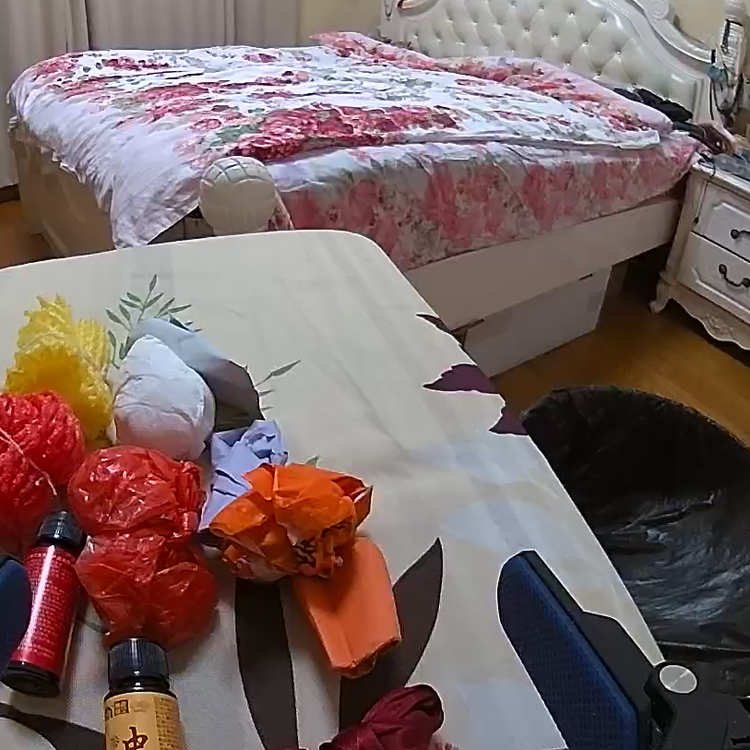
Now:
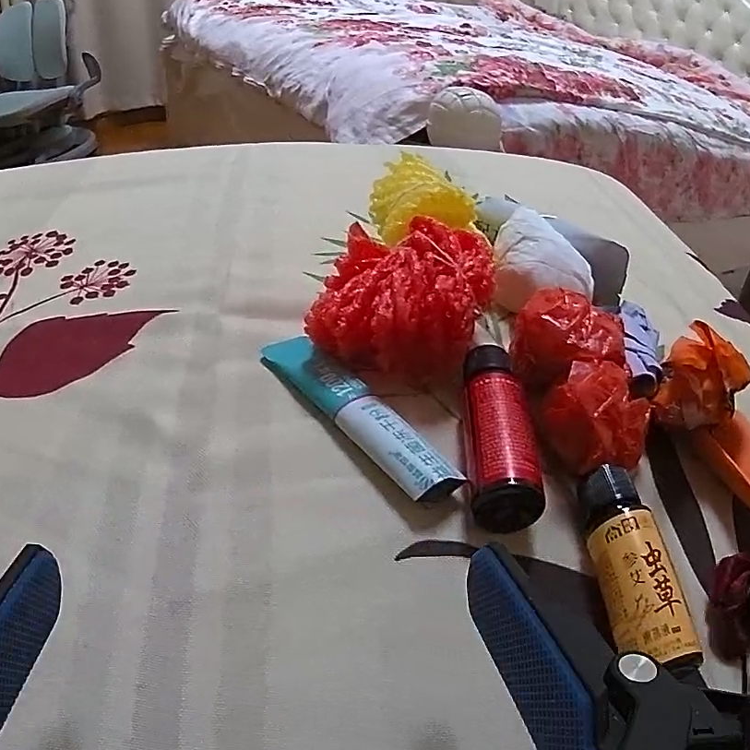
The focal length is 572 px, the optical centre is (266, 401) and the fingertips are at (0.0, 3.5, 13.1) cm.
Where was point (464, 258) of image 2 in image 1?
[27, 431]
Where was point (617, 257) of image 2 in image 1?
[237, 378]
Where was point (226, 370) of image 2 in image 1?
out of view
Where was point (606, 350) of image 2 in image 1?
[132, 520]
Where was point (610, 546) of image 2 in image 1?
[107, 724]
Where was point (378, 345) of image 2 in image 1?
out of view
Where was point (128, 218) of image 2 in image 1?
out of view
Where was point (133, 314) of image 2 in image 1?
out of view
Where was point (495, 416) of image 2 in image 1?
[33, 593]
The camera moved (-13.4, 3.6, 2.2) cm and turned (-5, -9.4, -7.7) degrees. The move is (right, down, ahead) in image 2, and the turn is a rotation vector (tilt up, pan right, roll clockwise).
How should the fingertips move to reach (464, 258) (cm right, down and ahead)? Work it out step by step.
Match in image 1: (27, 431)
Lens distortion: too large to triangulate
Estimated depth ≈ 20.4 cm
Right of the camera ≈ 7.6 cm
Down from the camera ≈ -5.5 cm
From the fingertips = (right, down, depth) − fingertips = (7.6, -5.5, 20.4) − (0.0, 3.5, 13.1) = (7.6, -9.0, 7.3) cm
Would the fingertips close on that exact spot? no
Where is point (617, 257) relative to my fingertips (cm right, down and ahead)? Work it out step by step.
Match in image 1: (237, 378)
Lens distortion: too large to triangulate
Estimated depth ≈ 22.6 cm
Right of the camera ≈ 16.5 cm
Down from the camera ≈ -6.8 cm
From the fingertips = (right, down, depth) − fingertips = (16.5, -6.8, 22.6) − (0.0, 3.5, 13.1) = (16.5, -10.3, 9.5) cm
Would the fingertips close on that exact spot? no
